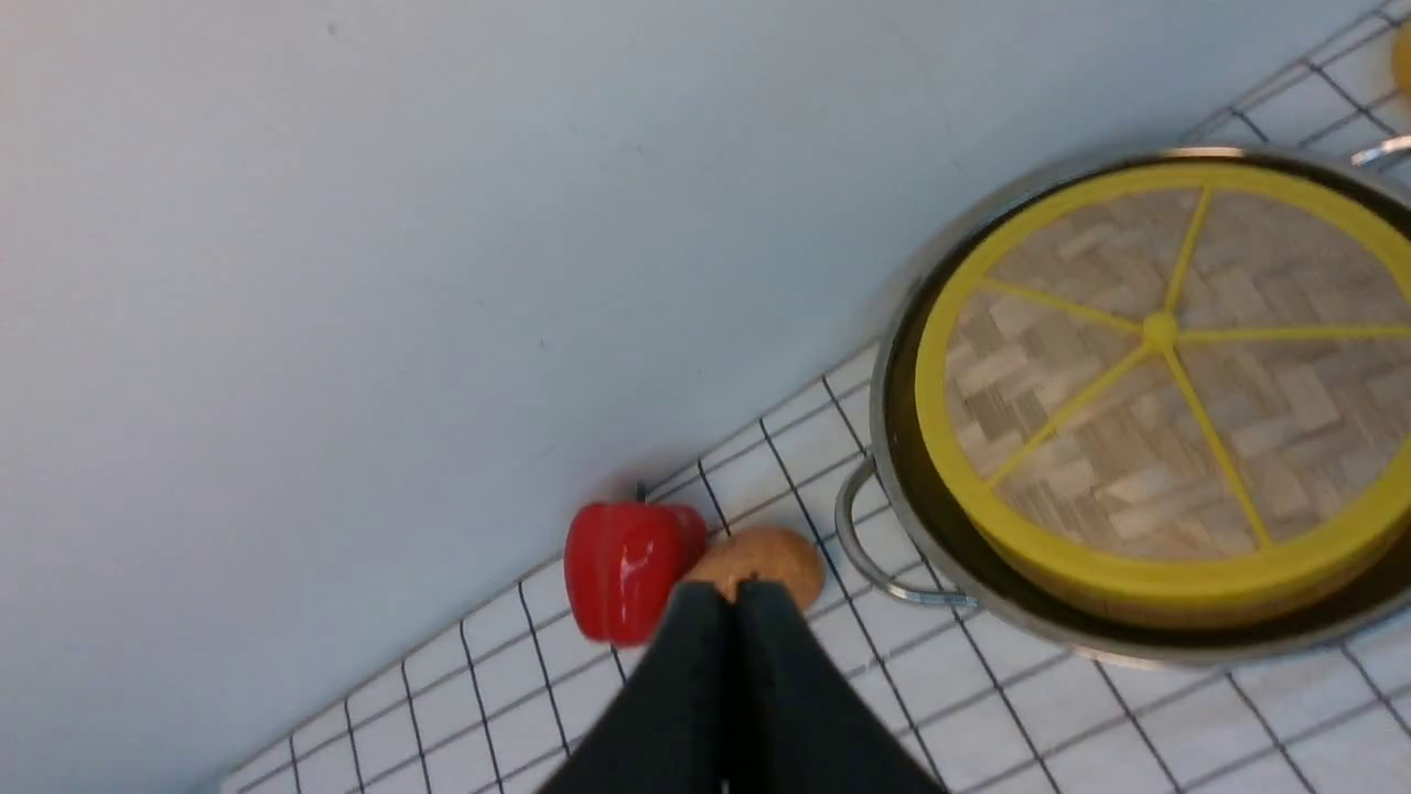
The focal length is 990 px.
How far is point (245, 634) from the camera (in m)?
0.586
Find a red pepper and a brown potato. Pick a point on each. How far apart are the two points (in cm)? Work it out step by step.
Red pepper: pixel (624, 568), depth ≈ 54.5 cm
Brown potato: pixel (773, 558), depth ≈ 51.5 cm
Offset in the image plane ≈ 8.0 cm
Depth offset = 54.5 − 51.5 = 3.0 cm
Distance = √(offset in the image plane² + depth offset²) = √(8.0² + 3.0²) = 8.5 cm
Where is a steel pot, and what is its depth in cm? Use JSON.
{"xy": [894, 442], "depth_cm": 50.7}
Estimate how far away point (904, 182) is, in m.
0.495
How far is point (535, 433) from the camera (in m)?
0.542
